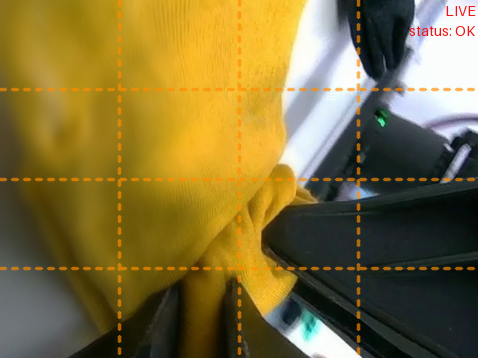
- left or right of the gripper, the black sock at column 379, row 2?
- right
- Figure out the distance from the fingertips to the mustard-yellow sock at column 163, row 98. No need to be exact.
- 0.07 m
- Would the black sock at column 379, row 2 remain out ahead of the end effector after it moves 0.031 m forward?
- yes
